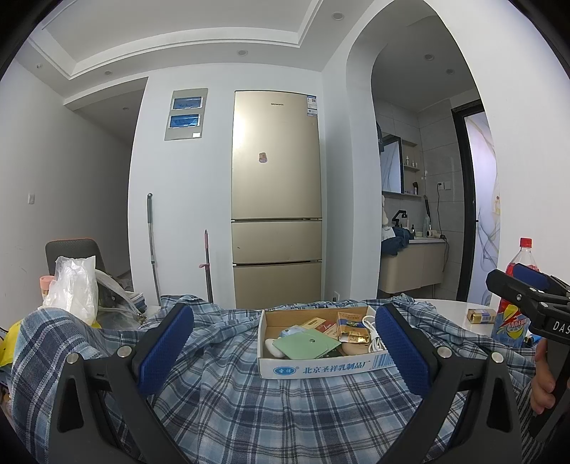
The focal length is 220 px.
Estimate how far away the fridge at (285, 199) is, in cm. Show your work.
Real size ≈ 51.5 cm
Opposite edges: (232, 199), (321, 199)
Apparent size = 321 − 232 = 89 px
Depth = focal length × real size / apparent size = 220 × 51.5 / 89 = 127.3 cm
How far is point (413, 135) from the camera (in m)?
1.943
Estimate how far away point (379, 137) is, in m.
1.476
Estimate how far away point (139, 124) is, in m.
1.417
